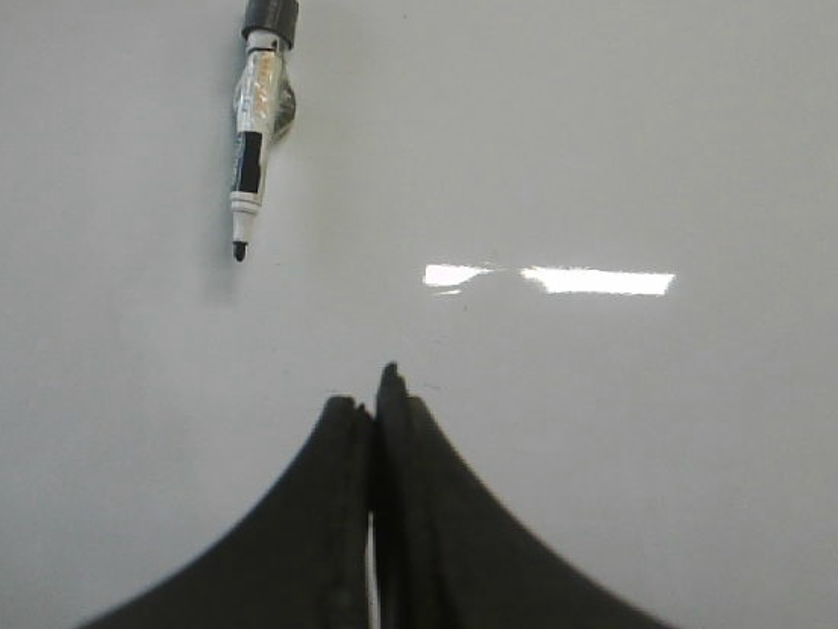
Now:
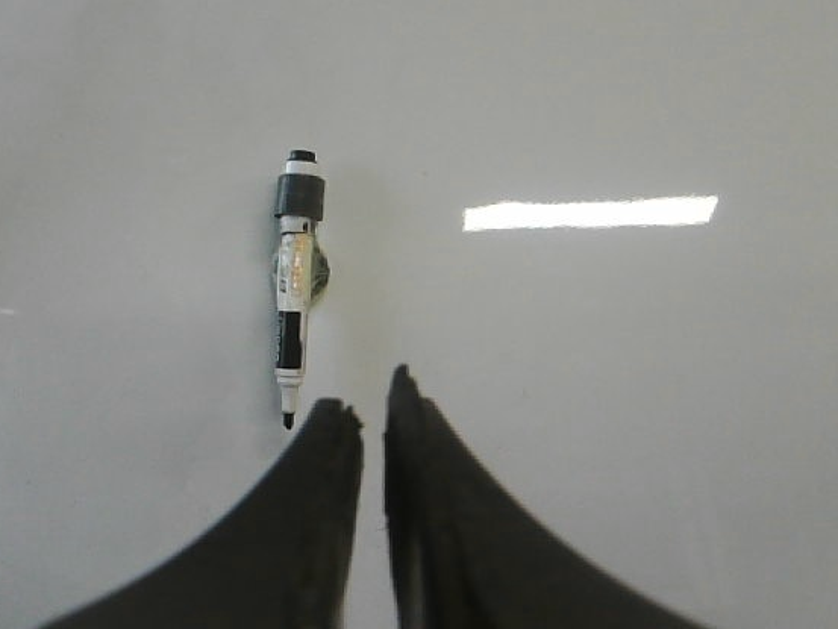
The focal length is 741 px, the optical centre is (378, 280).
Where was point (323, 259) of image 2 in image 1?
[291, 92]
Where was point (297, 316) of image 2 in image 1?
[258, 137]
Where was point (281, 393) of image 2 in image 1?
[234, 220]
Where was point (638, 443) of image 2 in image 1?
[611, 307]
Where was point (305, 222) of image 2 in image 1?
[274, 39]
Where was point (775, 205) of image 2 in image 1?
[757, 72]
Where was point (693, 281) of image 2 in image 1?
[673, 143]
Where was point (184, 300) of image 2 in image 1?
[137, 130]
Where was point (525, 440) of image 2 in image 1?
[492, 298]
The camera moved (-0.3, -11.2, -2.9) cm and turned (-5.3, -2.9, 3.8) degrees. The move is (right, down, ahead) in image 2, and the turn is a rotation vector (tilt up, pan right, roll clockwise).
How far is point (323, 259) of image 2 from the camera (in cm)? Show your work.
Same point in image 1: (291, 92)
Lens distortion: small
Without the rotation = (291, 92) rotated by (5.3, 2.9, -3.8) degrees = (312, 23)
Parallax in y = 23 - 259 = -236 px
Pixels from centre = 23 - 280 = -257 px
Depth = (focal length * move down - pixels from centre * move ahead) / parallax = (741 * (-11.2) - (-257) * (-2.9)) / (-236) = (-8299.2 - 745.3) / (-236) = -9044.5 / (-236) = 38.3 cm
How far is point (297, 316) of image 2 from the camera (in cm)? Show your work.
Same point in image 1: (258, 137)
Lens distortion: small
Without the rotation = (258, 137) rotated by (5.3, 2.9, -3.8) degrees = (282, 73)
Parallax in y = 73 - 316 = -243 px
Pixels from centre = 73 - 280 = -207 px
Depth = (focal length * move down - pixels from centre * move ahead) / parallax = (741 * (-11.2) - (-207) * (-2.9)) / (-243) = (-8299.2 - 600.3) / (-243) = -8899.5 / (-243) = 36.6 cm
